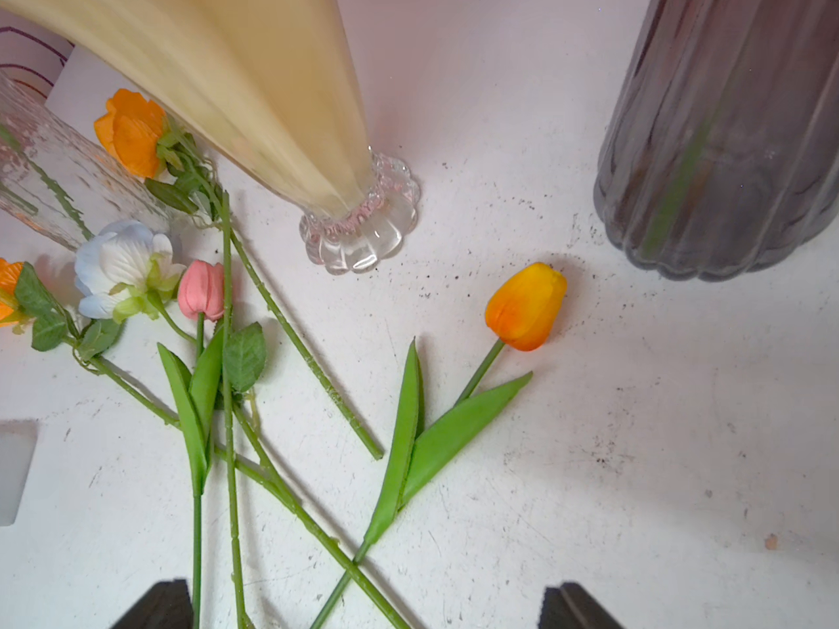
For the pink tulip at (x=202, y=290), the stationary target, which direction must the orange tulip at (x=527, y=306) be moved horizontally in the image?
left
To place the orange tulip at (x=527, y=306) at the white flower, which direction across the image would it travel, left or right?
left
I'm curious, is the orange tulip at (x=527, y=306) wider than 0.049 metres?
no
